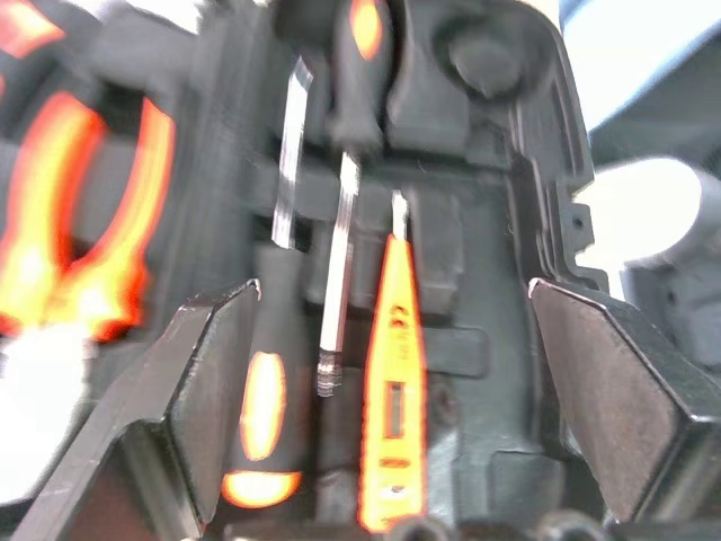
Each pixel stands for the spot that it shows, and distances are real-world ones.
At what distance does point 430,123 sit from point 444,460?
13.1cm

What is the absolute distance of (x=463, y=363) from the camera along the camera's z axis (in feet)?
0.555

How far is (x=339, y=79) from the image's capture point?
0.191m

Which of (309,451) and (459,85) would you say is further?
(459,85)

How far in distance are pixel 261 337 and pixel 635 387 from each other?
106 mm

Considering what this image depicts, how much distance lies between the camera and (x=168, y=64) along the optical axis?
0.585 feet

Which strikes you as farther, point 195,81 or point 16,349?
point 195,81

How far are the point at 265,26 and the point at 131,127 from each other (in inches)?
2.76

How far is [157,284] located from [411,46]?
0.487 feet

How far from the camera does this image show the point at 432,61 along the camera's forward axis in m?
0.196

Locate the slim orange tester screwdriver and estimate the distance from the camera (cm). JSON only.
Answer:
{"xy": [389, 393], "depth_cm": 14.0}

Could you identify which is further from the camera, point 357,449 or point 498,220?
point 498,220

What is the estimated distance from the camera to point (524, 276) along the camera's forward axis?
184 mm

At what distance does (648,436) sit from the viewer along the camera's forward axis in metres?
0.067

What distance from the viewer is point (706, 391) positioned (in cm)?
6.2

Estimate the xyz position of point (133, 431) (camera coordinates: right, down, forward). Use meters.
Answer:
(-0.032, 0.022, 0.061)

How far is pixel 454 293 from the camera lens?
0.162 metres

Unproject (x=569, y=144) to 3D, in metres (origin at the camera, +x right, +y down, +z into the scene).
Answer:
(0.090, -0.055, 0.190)
